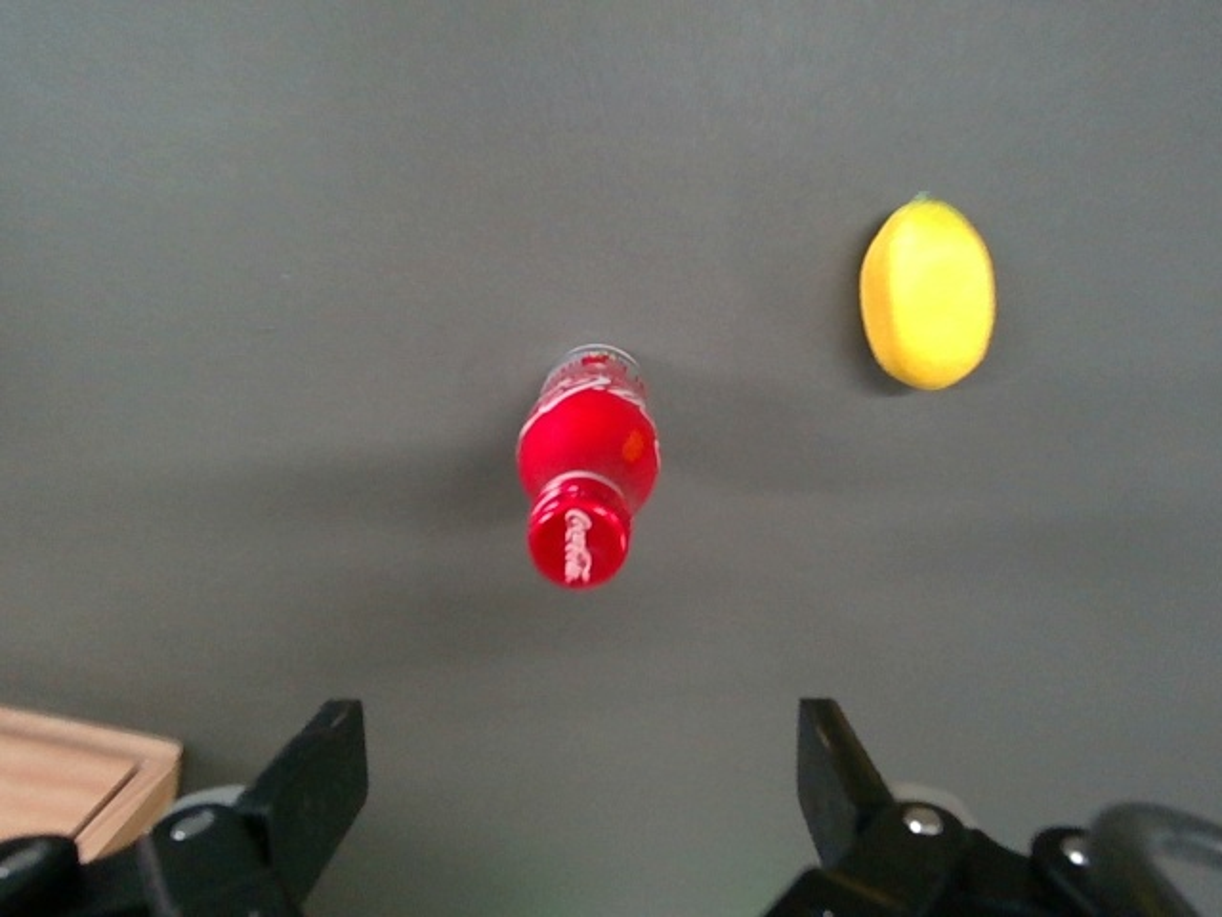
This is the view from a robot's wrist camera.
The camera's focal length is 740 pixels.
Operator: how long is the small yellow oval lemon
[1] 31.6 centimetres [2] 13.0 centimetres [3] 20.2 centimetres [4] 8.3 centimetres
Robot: [4] 8.3 centimetres
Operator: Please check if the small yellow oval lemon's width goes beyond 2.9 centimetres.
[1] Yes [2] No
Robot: [1] Yes
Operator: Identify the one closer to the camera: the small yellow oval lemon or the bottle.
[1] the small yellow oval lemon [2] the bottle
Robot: [2] the bottle
